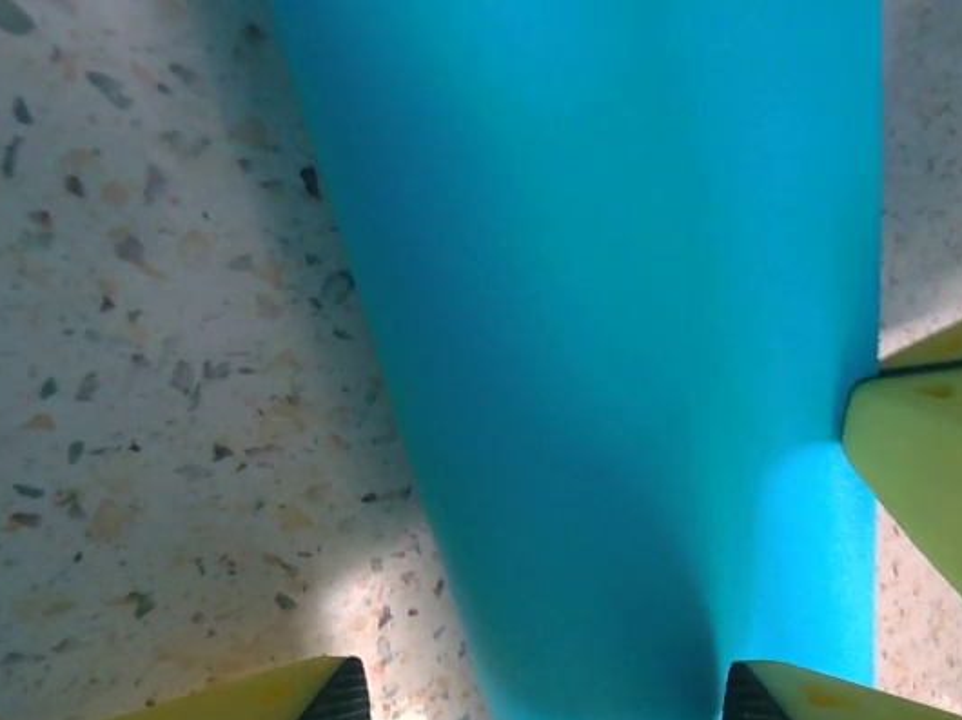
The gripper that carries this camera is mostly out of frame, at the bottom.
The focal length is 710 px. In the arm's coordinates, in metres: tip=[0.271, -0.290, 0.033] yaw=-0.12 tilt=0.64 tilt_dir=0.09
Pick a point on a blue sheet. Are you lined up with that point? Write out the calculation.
Blue sheet: pixel (605, 204)
Spot straight below the gripper: (540, 688)
Gap right in the image ≈ 0.005 m
Gap up in the image ≈ 0.061 m
Image right, in the arm's axes = (cos(yaw), sin(yaw)) = (cos(-0.12), sin(-0.12)) = (0.993, -0.120)
Image up, in the arm's axes = (-sin(yaw), cos(yaw)) = (0.120, 0.993)
Move = gap right · image right + gap up · image up = 0.005 · (0.993, -0.120) + 0.061 · (0.120, 0.993) = (0.012, 0.060) m
Target = tip + move = (0.271, -0.290) + (0.012, 0.060) = (0.283, -0.230) m
Distance to move = √(0.012² + 0.060²) = 0.061 m
Lined up (within 0.02 m)? 0.061 ≥ 0.02, so no
